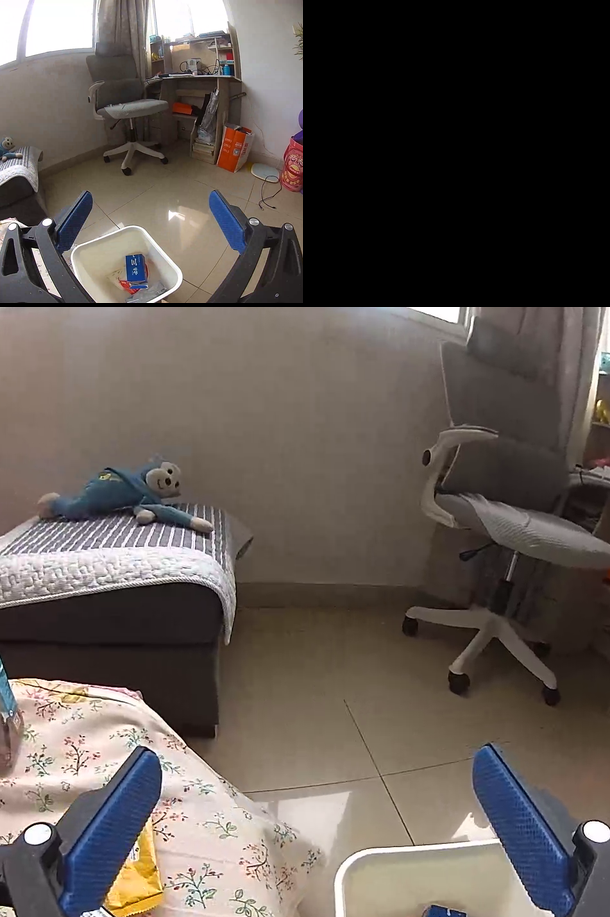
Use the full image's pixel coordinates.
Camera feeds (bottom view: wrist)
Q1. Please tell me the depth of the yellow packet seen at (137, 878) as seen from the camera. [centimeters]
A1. 25.8

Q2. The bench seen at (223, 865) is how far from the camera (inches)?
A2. 11.7

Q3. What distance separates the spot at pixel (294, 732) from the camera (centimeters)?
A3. 82.8

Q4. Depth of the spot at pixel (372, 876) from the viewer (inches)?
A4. 12.7

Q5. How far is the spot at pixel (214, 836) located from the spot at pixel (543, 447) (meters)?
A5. 1.384

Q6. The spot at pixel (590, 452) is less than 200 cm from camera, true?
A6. Yes

